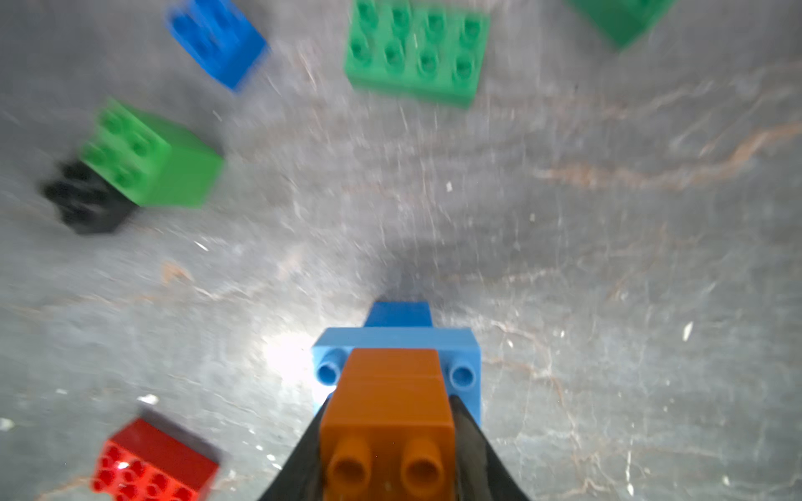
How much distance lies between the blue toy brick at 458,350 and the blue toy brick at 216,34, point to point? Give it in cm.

That's roughly 17.5 centimetres.

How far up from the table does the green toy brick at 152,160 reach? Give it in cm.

Its top is 4.1 centimetres up.

